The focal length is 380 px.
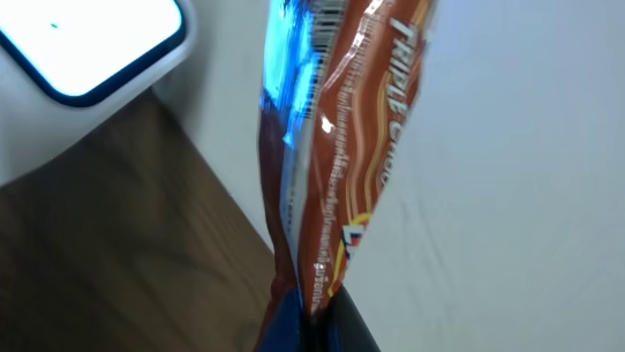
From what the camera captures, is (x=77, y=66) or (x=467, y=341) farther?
(x=467, y=341)

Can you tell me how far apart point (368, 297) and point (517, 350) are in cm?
17.0

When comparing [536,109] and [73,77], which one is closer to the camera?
[73,77]

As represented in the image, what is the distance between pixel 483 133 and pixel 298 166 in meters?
0.200

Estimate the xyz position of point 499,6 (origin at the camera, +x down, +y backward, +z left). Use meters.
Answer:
(-0.087, -0.193, -0.096)

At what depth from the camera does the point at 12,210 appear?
0.181 metres

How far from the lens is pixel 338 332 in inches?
2.77

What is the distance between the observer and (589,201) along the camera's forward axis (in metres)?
0.253

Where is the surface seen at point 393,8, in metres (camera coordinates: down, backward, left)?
(-0.032, -0.071, -0.015)

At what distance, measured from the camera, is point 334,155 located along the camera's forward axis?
0.237 feet

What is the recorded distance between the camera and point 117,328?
8.57 inches

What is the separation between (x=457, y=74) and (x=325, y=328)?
18.7 cm

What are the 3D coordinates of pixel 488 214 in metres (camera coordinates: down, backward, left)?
(0.028, -0.278, -0.131)

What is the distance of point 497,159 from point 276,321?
0.722 feet

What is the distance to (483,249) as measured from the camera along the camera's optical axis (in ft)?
0.990

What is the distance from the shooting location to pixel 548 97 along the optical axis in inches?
8.52

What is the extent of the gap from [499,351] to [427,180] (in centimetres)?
25.2

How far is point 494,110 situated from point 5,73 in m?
0.240

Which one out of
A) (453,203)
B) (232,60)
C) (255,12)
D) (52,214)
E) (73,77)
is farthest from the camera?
(453,203)

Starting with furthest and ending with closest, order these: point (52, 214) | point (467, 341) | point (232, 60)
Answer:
point (467, 341)
point (232, 60)
point (52, 214)

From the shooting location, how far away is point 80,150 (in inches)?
8.59

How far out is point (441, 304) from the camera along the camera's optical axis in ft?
1.182

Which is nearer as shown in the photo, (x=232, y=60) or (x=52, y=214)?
(x=52, y=214)
